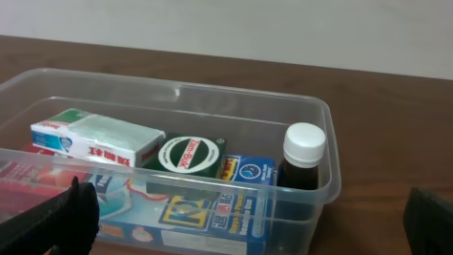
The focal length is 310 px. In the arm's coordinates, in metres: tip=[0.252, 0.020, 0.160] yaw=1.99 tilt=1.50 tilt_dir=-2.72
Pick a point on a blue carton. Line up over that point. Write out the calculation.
Blue carton: at (220, 225)
Going straight down, the gripper lands: below the image
Gap right in the image ≈ -0.025 m
Gap up in the image ≈ 0.100 m
Image right, in the arm's axes = (cos(yaw), sin(yaw)) = (cos(1.99), sin(1.99)) = (-0.407, 0.913)
Image up, in the arm's axes = (-sin(yaw), cos(yaw)) = (-0.913, -0.407)
Move = gap right * image right + gap up * image up = -0.025 * (-0.407, 0.913) + 0.100 * (-0.913, -0.407) = (-0.081, -0.064) m
New position = tip + move = (0.252, 0.020) + (-0.081, -0.064) = (0.171, -0.044) m
Length of the move = sqrt((-0.081)^2 + (-0.064)^2) = 0.103 m
Lined up before moving (within 0.02 m)? 0.103 >= 0.02, so no
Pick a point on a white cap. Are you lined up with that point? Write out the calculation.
White cap: at (305, 136)
Going straight down, the gripper lands: below the image
Gap right in the image ≈ 0.039 m
Gap up in the image ≈ 0.120 m
Image right, in the arm's axes = (cos(yaw), sin(yaw)) = (cos(1.99), sin(1.99)) = (-0.407, 0.913)
Image up, in the arm's axes = (-sin(yaw), cos(yaw)) = (-0.913, -0.407)
Move = gap right * image right + gap up * image up = 0.039 * (-0.407, 0.913) + 0.120 * (-0.913, -0.407) = (-0.125, -0.013) m
New position = tip + move = (0.252, 0.020) + (-0.125, -0.013) = (0.127, 0.007) m
Length of the move = sqrt((-0.125)^2 + (-0.013)^2) = 0.126 m
Lined up (within 0.02 m)? 0.126 >= 0.02, so no
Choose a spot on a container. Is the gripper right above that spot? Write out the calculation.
Container: at (248, 116)
Going straight down, the gripper lands: below the image
Gap right in the image ≈ -0.005 m
Gap up in the image ≈ 0.212 m
Image right, in the arm's axes = (cos(yaw), sin(yaw)) = (cos(1.99), sin(1.99)) = (-0.407, 0.913)
Image up, in the arm's axes = (-sin(yaw), cos(yaw)) = (-0.913, -0.407)
Move = gap right * image right + gap up * image up = -0.005 * (-0.407, 0.913) + 0.212 * (-0.913, -0.407) = (-0.192, -0.091) m
New position = tip + move = (0.252, 0.020) + (-0.192, -0.091) = (0.060, -0.071) m
Length of the move = sqrt((-0.192)^2 + (-0.091)^2) = 0.212 m
Lined up (within 0.02 m)? 0.212 >= 0.02, so no
